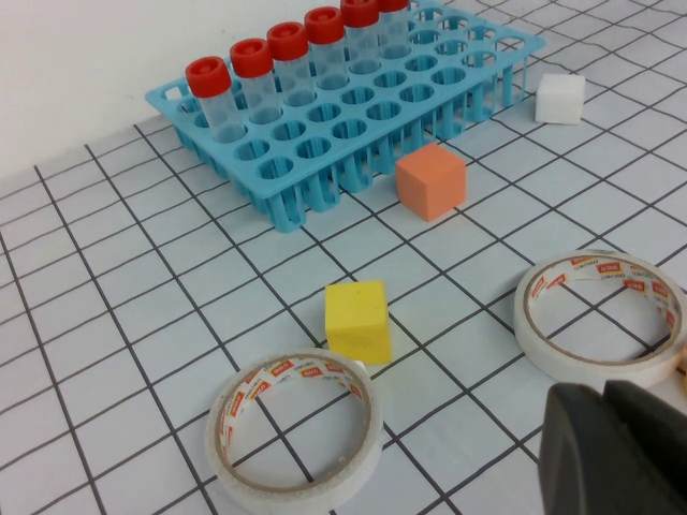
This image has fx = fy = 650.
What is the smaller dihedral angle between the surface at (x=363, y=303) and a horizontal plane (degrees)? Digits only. 1
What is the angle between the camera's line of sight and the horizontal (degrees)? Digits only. 42
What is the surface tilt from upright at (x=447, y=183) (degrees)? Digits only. 1
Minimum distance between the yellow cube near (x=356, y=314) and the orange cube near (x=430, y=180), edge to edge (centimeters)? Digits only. 9.8
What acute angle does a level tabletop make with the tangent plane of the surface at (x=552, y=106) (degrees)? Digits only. 86
